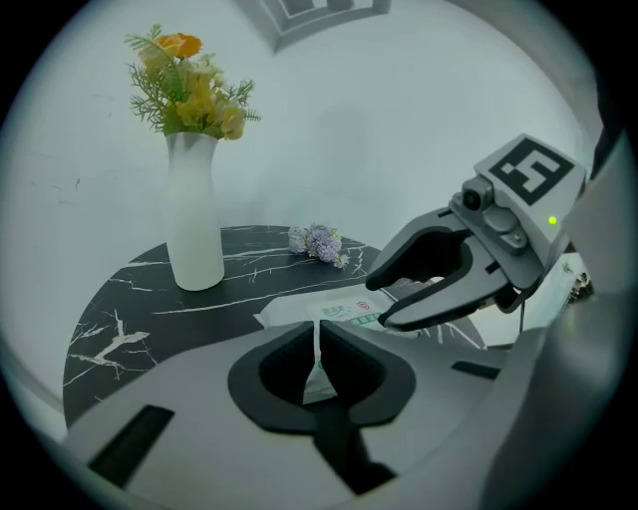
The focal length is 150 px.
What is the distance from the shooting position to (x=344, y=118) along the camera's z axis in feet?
1.56

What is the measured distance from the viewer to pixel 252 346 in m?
0.07

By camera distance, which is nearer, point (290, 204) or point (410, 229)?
point (410, 229)

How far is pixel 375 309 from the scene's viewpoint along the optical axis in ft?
0.58

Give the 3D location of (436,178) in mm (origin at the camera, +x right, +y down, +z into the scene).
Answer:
(478, -292, 479)

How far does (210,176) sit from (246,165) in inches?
18.99

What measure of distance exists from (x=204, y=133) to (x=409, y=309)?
0.29m

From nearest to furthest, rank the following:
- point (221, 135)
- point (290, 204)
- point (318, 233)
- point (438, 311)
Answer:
point (438, 311)
point (221, 135)
point (318, 233)
point (290, 204)

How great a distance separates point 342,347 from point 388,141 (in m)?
0.68

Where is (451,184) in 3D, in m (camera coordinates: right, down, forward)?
(0.552, -0.275, 0.470)

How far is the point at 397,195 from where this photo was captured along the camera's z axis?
537mm

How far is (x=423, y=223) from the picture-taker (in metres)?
0.13

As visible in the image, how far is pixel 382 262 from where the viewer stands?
5.49 inches

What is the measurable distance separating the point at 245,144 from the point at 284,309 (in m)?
0.68

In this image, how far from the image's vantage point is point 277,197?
0.64m

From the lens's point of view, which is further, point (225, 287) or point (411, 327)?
point (225, 287)

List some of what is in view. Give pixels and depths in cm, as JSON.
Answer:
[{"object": "pack", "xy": [334, 311], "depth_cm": 16.4}]

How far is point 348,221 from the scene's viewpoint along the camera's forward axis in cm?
61.2
